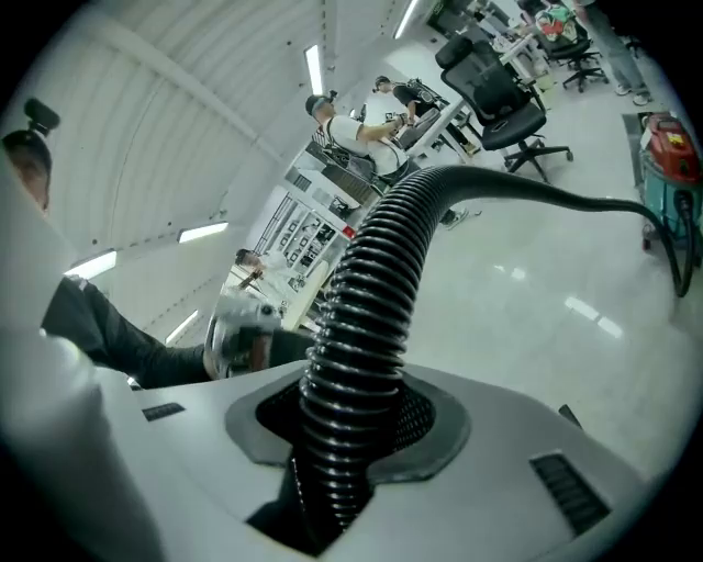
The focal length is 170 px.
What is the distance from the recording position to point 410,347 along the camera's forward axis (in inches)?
42.69

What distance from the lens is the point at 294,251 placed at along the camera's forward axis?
412.3 centimetres

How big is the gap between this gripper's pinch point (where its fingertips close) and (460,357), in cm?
95.8

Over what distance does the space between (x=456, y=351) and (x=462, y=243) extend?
871 millimetres

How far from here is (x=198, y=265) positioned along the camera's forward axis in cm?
304.2

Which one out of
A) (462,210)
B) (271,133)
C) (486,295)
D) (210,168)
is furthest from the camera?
(271,133)

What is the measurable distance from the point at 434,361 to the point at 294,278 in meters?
1.56

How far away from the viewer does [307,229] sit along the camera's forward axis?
13.214 ft

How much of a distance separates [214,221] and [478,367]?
4.11 meters

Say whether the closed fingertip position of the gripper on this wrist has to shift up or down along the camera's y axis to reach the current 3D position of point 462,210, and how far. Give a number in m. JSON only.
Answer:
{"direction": "up", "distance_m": 0.728}

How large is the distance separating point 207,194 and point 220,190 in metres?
0.31

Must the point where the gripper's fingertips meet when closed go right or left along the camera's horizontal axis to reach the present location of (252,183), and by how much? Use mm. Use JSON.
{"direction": "left", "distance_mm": 2151}

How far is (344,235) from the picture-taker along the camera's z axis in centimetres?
403.7

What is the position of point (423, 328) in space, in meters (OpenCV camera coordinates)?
(0.533, 0.351, 1.086)

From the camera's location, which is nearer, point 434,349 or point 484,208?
point 434,349

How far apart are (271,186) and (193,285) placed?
322.1 centimetres

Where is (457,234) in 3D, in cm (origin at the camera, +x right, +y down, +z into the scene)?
(97.3, -39.5, 129.4)

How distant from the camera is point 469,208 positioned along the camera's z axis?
4.272 ft

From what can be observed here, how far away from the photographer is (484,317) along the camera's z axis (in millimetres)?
748

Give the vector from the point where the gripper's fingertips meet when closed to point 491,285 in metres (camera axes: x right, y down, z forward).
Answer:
(0.855, -0.012, 0.695)

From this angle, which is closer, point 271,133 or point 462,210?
point 462,210

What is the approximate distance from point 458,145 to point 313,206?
11.293 feet

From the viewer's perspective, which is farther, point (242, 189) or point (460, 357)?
point (242, 189)

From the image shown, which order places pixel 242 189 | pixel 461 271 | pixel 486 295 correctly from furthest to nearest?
pixel 242 189 → pixel 461 271 → pixel 486 295

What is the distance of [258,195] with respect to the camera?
12.451ft

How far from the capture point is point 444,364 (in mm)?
798

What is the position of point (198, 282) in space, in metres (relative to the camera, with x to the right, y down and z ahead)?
(-3.807, 0.096, 3.414)
